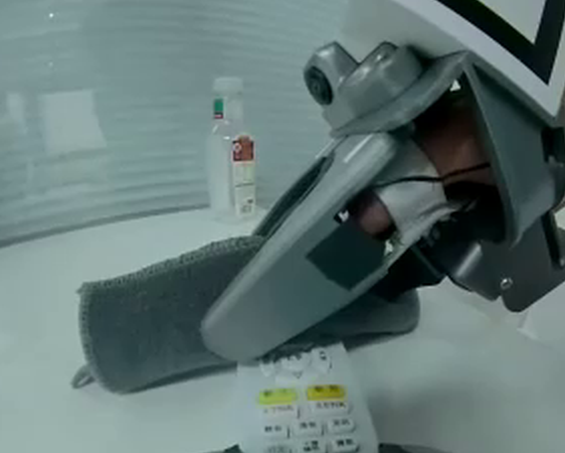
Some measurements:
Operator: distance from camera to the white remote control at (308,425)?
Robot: 8.6 cm
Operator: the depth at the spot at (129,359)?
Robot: 12.6 cm
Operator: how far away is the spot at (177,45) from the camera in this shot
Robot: 53.0 cm
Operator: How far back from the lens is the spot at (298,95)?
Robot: 66.7 cm
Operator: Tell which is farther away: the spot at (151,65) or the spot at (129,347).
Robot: the spot at (151,65)
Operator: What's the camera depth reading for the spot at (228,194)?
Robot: 47.5 cm
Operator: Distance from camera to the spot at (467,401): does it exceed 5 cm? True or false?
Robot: true
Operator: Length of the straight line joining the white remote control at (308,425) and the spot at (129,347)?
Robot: 9.0 cm
